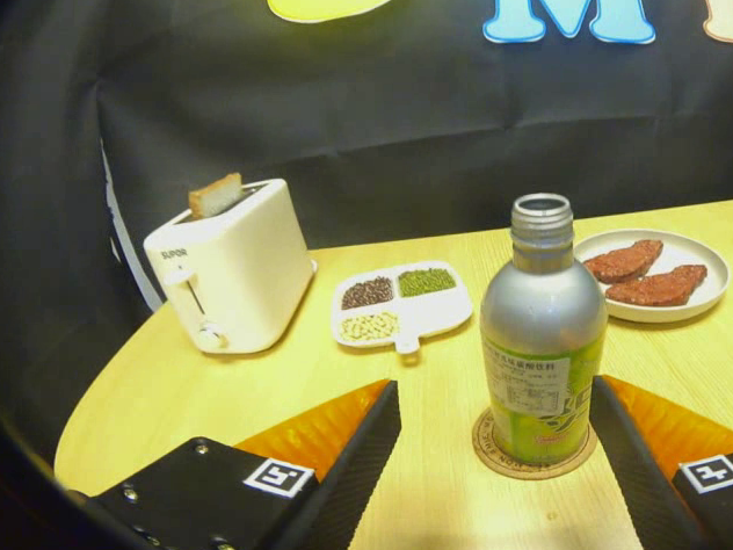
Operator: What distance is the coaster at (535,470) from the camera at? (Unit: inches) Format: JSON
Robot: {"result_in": 7.4}
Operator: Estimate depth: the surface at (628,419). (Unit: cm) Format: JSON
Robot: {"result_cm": 9.2}
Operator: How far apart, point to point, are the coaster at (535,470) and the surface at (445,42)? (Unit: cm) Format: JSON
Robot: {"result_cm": 63.1}
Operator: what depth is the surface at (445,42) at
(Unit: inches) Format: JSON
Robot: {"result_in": 19.1}
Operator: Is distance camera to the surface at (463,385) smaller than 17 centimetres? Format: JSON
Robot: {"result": false}
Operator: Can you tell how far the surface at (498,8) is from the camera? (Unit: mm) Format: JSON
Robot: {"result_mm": 441}
